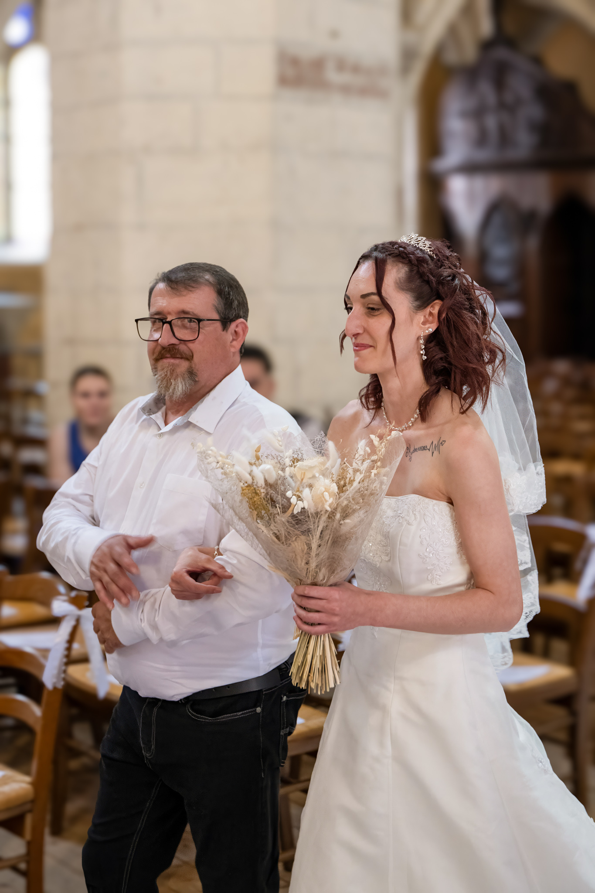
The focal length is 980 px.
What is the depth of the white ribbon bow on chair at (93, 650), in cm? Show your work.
Edge pixels: (59, 596), (59, 687)
True size ≈ 25.7 cm
Size in the image = 687 - 596 = 91 px
Depth = focal length × true size / size in the image = 980 × 25.7 / 91 = 276.8 cm
